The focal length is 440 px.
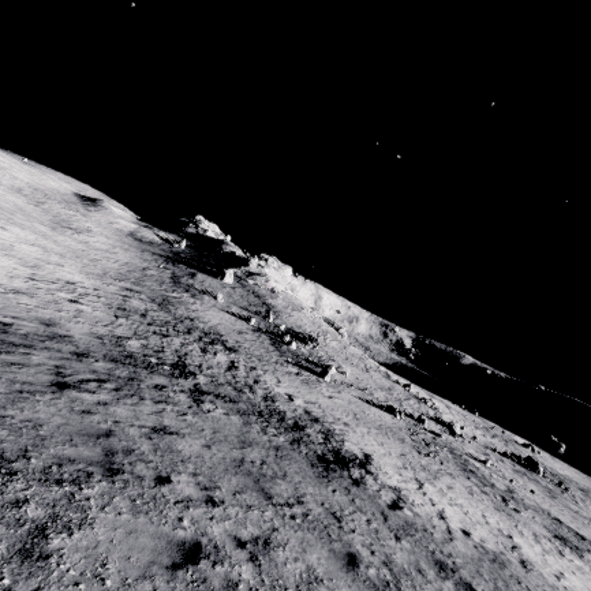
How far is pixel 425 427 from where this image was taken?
46004 mm

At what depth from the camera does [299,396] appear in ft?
101

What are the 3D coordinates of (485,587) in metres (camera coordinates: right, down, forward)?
(4.90, 7.71, 11.75)

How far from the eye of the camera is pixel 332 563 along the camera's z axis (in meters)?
8.26

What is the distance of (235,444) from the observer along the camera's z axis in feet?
44.3

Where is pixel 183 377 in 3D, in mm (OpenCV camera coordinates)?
(-5606, 4123, 20943)

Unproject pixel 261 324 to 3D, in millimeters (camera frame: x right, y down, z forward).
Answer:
(-5285, 4438, 63879)

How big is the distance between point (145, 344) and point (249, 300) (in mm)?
51658

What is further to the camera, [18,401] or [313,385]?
[313,385]

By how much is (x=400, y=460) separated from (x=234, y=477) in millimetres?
17672

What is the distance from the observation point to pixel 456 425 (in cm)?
5605

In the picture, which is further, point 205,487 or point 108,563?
point 205,487

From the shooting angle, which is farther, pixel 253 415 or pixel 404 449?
pixel 404 449

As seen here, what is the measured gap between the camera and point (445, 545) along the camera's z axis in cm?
1378

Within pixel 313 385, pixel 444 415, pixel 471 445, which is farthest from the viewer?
pixel 444 415

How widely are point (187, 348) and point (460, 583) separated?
70.1 ft

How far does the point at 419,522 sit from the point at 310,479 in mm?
4375

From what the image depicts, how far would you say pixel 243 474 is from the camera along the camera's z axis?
10942mm

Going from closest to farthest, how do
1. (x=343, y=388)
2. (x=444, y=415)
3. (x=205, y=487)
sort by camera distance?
1. (x=205, y=487)
2. (x=343, y=388)
3. (x=444, y=415)

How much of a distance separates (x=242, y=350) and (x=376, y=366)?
42.2 meters

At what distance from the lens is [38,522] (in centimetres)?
506

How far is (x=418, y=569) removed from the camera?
10.5m

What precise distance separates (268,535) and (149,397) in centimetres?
768
